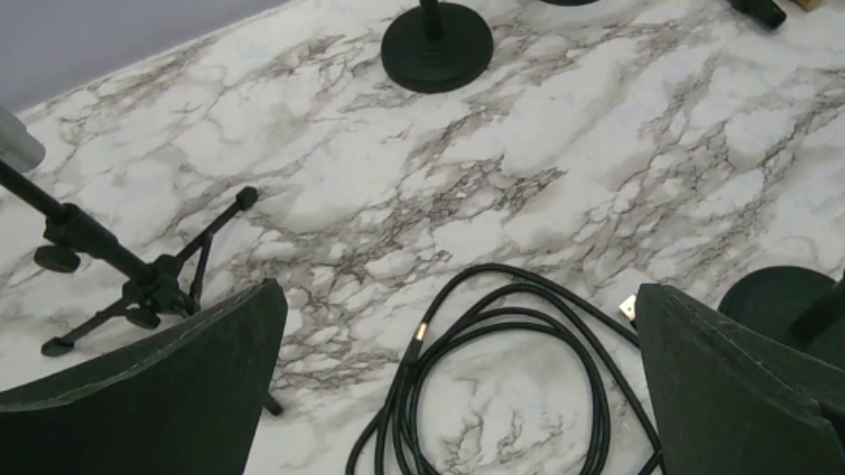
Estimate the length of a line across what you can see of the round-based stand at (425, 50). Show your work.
True size ~ 10.8 cm
Edges: (381, 58), (492, 39)
Apparent size = sqrt((492 - 381)**2 + (58 - 39)**2) = 113 px
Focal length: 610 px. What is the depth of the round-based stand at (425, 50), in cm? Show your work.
Distance = focal length * true size / apparent size = 610 * 10.8 / 113 = 58.3 cm
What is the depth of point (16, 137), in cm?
36.9
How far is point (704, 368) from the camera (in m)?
0.105
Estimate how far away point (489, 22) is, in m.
0.617
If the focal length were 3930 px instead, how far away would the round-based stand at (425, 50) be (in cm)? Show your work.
Distance = focal length * true size / apparent size = 3930 * 10.8 / 113 = 375.6 cm
